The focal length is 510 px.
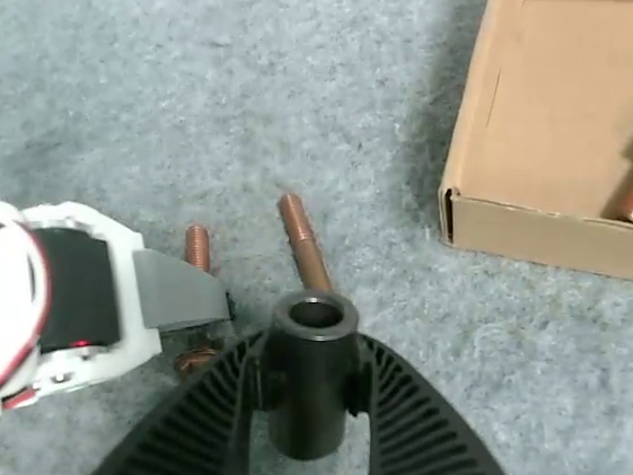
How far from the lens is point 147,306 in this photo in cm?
16.1

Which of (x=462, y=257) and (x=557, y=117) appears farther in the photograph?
(x=557, y=117)

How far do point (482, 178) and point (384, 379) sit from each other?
0.137m

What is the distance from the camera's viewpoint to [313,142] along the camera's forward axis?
25.5cm

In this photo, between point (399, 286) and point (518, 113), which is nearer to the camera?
point (399, 286)

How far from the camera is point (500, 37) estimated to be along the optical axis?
22.4 cm

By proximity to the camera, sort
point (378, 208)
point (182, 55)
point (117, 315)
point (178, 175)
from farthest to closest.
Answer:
point (182, 55) → point (178, 175) → point (378, 208) → point (117, 315)

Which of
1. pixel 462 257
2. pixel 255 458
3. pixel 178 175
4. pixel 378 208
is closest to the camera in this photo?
pixel 255 458

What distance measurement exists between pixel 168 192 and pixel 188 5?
0.513 ft

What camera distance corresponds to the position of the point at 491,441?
16.5 centimetres

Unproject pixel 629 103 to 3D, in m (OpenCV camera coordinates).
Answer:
(0.137, -0.059, 0.220)

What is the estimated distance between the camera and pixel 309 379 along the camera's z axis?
109 millimetres

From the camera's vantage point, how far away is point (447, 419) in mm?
92

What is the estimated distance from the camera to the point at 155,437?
3.38 inches

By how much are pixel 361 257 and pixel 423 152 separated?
0.061 metres

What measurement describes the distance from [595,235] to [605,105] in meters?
0.092

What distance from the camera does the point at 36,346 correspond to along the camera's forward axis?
0.134m

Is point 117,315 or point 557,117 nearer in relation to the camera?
point 117,315

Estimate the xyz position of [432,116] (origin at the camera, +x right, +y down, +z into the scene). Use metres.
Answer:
(0.056, -0.058, 0.245)

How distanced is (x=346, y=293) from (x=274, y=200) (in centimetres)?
6.3

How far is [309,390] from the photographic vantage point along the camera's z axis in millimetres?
111

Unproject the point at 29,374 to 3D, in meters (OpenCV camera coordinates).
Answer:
(-0.073, 0.035, 0.134)

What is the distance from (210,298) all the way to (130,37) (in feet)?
0.767
